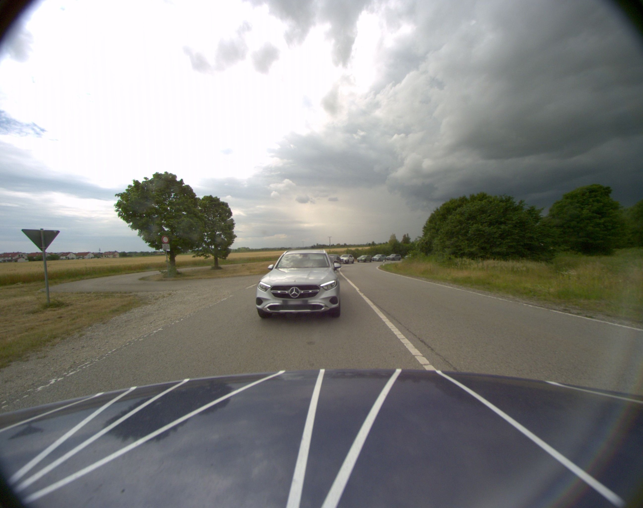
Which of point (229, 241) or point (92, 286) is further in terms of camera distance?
point (229, 241)

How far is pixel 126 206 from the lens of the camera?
16.2 meters

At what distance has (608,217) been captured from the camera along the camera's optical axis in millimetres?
30224

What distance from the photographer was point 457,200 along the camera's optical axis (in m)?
30.9

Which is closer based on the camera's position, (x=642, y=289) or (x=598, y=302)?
(x=598, y=302)

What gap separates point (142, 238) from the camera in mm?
17800

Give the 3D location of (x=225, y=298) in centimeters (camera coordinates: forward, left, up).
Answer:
(895, 386, -165)

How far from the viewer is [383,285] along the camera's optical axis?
11437mm

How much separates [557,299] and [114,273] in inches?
1337

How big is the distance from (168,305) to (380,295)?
789cm

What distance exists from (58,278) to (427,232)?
3929cm

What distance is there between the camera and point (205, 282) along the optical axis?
568 inches

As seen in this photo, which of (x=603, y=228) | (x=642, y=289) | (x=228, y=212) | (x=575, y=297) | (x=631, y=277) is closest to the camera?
(x=575, y=297)

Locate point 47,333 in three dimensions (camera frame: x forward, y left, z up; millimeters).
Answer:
(5380, 6551, -1834)

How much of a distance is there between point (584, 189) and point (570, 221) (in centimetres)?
537

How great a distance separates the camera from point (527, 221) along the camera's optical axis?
59.5 feet

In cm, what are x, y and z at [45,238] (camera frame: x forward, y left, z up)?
(771, 948, 61)

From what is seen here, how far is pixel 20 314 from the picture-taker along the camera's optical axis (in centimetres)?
771

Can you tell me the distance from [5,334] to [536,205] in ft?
99.2

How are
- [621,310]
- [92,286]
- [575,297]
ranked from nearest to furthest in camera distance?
1. [621,310]
2. [575,297]
3. [92,286]

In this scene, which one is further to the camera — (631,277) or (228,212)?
(228,212)

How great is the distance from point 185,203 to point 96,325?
48.2 feet

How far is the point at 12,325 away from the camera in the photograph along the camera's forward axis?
640 centimetres
